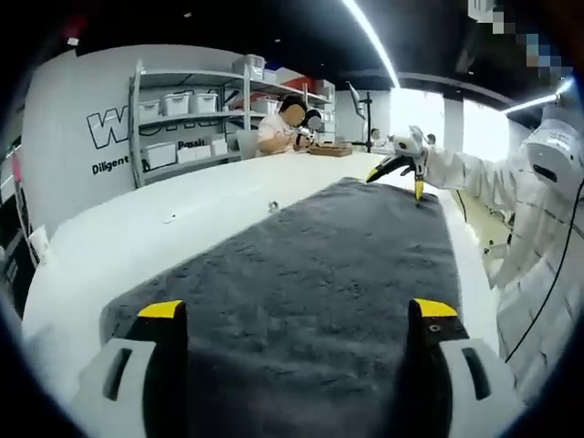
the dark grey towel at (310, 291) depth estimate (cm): 19.1
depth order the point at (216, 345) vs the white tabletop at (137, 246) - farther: white tabletop at (137, 246)
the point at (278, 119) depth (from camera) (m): 1.515
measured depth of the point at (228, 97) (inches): 101.6
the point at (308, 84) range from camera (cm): 415.1
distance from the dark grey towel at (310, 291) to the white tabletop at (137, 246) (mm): 309
